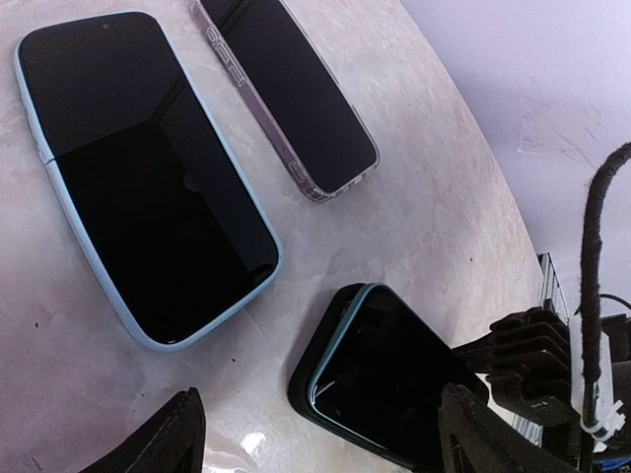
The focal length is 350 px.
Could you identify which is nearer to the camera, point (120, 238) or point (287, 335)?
point (120, 238)

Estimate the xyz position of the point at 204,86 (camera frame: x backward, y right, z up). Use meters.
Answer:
(-0.164, -0.058, 0.079)

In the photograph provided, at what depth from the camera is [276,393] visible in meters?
0.145

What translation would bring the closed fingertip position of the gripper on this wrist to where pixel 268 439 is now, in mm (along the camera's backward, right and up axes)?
(-41, -22, -39)

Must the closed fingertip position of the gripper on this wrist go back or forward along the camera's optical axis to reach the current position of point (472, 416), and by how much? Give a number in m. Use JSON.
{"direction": "back", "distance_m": 0.022}

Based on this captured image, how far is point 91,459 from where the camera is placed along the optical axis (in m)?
0.088

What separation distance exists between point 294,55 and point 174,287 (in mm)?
162

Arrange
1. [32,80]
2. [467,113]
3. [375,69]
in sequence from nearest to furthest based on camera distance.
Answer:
1. [32,80]
2. [375,69]
3. [467,113]

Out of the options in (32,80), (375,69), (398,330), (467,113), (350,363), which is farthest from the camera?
(467,113)

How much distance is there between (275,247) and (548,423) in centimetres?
13.9

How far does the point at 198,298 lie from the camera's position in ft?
0.409

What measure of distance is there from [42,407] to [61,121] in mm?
104

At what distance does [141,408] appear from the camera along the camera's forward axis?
10.7 cm

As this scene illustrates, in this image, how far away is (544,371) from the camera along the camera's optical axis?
0.093 metres

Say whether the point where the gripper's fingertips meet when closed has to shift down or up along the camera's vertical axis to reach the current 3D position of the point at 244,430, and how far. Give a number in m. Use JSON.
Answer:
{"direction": "down", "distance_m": 0.031}

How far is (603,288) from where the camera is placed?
1.655 ft

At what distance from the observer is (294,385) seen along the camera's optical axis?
0.488 feet

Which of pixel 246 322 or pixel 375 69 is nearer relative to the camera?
pixel 246 322

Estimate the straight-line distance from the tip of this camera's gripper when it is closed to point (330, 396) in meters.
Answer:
0.056

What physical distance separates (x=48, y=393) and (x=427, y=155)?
315mm

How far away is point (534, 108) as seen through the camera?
0.442 m

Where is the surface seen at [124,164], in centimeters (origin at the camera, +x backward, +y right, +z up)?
(-11.7, -7.3, 2.8)

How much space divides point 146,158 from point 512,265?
40.7cm

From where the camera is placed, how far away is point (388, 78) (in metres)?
0.299

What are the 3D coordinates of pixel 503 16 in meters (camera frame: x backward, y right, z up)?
(-0.396, 0.279, 0.331)

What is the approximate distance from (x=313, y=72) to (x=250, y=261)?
0.447ft

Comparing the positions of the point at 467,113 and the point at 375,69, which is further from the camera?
the point at 467,113
